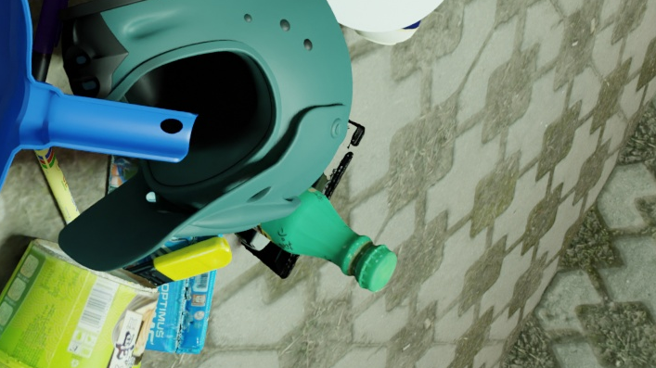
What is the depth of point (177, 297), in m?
0.790
